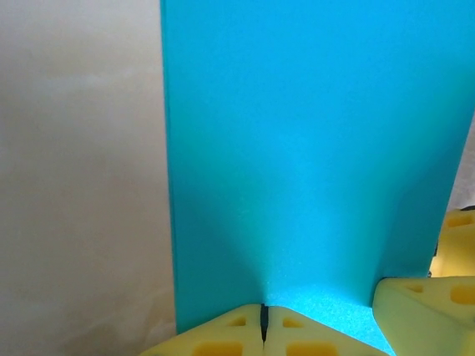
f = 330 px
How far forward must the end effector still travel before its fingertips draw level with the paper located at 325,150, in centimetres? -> 1.4
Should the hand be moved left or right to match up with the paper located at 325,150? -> right
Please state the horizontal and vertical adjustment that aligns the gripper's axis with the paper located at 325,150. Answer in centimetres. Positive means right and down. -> (1.6, -4.7)
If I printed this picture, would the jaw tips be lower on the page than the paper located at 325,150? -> yes
